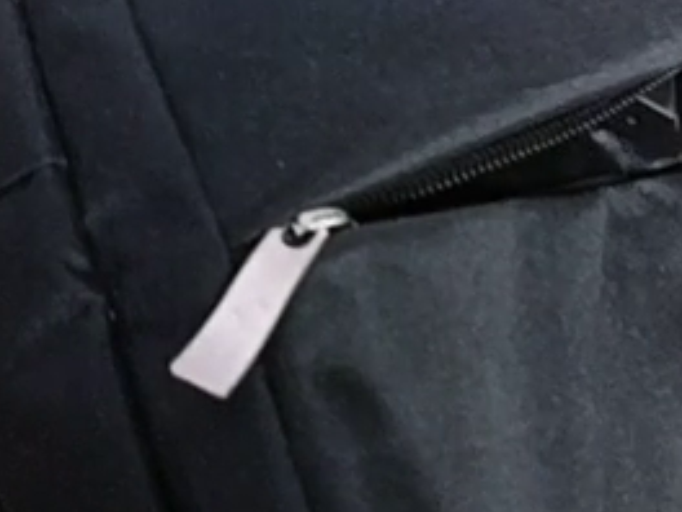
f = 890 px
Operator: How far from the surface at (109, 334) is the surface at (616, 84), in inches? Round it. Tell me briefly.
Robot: roughly 4 inches
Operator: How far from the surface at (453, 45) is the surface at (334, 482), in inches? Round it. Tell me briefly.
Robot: roughly 3 inches
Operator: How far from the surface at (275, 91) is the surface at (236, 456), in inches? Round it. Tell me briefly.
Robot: roughly 2 inches
